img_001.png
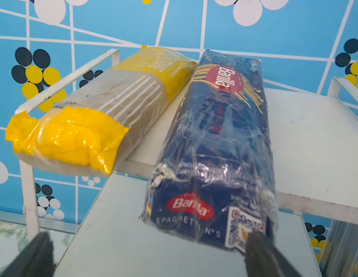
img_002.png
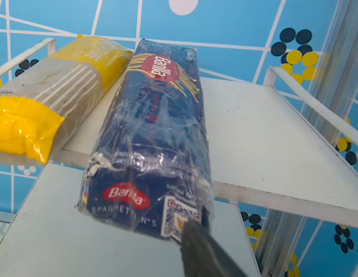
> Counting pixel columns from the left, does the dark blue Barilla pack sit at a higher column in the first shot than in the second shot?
Yes
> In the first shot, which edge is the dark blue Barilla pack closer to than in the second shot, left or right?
Right
